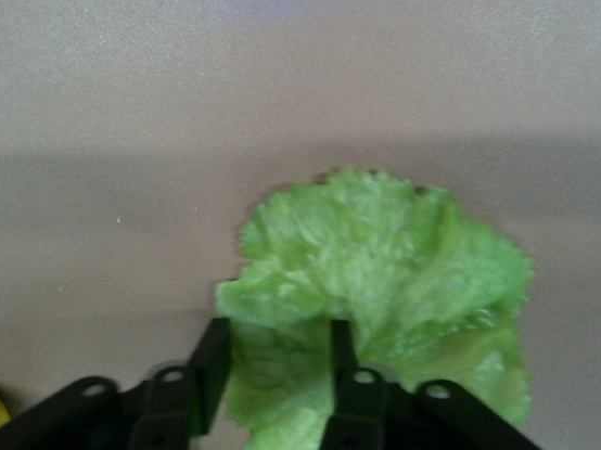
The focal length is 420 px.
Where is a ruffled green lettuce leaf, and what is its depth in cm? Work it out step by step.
Location: (396, 266)
Edges: (229, 318), (525, 290)
Size in the image = √((525 − 229)² + (318 − 290)²) = 297 px
True size ≈ 10.9 cm
Depth = focal length × true size ÷ size in the image = 420 × 10.9 ÷ 297 = 15.4 cm
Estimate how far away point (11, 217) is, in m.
0.158
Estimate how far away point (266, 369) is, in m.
0.148
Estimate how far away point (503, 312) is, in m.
0.148
